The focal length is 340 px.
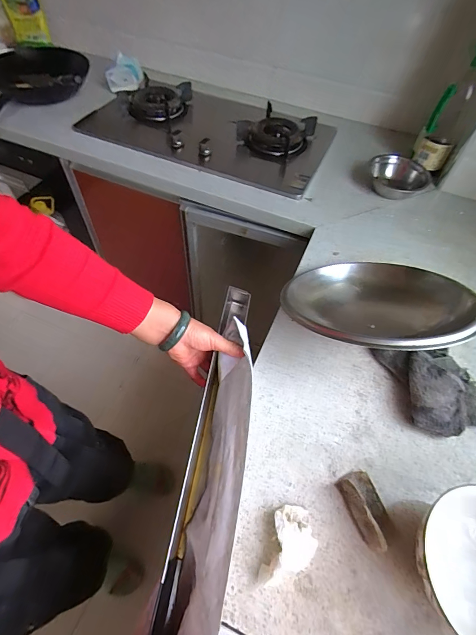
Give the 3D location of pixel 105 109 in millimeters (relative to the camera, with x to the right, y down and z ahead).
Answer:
(-397, -621, 1002)

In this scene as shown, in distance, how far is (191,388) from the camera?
1.485m

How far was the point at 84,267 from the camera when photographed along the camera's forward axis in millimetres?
410

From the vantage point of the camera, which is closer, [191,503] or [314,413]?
[191,503]

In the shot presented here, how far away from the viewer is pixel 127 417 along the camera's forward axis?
55.55 inches

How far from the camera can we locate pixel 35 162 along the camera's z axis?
3.395ft

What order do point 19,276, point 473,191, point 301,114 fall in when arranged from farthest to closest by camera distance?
point 301,114, point 473,191, point 19,276

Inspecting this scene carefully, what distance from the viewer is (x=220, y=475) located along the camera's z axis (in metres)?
0.422

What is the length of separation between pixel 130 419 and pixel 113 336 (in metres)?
0.380

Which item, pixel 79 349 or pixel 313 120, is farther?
pixel 79 349

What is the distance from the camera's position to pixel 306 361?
1.932ft

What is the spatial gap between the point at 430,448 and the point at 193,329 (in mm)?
407

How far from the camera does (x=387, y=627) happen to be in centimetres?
39.7

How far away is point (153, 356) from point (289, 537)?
119.6cm

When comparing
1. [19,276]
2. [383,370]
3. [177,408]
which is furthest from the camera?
[177,408]

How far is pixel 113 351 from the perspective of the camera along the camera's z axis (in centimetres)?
152.6

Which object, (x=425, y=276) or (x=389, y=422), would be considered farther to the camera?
(x=425, y=276)

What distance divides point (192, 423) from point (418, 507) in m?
1.057

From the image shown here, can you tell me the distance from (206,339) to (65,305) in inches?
7.48

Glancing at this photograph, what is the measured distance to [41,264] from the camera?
37.8cm

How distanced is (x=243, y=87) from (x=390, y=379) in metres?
1.096

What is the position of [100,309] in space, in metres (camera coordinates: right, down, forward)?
(-0.174, -0.010, 0.424)

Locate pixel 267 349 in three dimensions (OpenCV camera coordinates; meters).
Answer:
(0.052, 0.058, 0.599)
